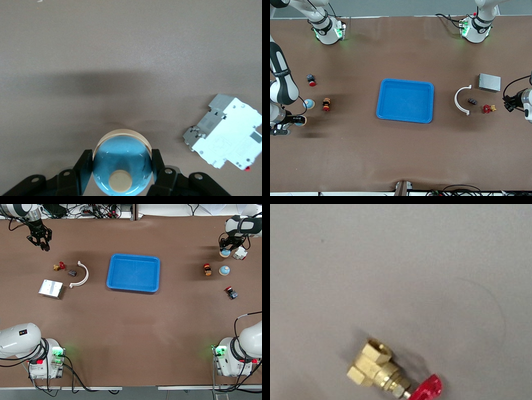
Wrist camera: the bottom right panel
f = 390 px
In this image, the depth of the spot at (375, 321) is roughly 33 cm.
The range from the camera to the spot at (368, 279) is 33 cm.
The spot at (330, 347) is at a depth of 34 cm.
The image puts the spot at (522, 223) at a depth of 30 cm.
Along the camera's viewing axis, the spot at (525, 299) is 31 cm out.
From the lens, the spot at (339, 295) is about 33 cm away.
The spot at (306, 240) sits 33 cm from the camera.
